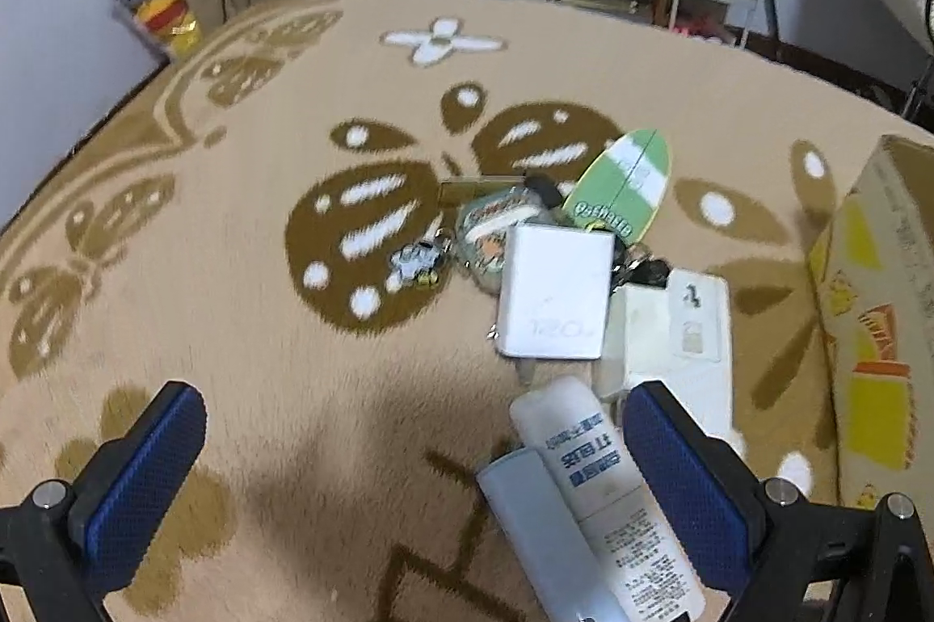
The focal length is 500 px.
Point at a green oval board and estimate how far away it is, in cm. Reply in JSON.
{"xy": [620, 182], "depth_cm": 30.3}
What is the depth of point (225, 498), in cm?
21.1
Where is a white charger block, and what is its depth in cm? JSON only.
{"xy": [556, 293], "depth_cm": 23.0}
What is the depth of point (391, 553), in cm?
19.5
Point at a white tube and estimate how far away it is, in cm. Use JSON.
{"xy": [607, 499], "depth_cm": 18.6}
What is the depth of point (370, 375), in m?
0.25
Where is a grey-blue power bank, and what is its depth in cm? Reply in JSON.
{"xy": [543, 547], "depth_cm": 17.5}
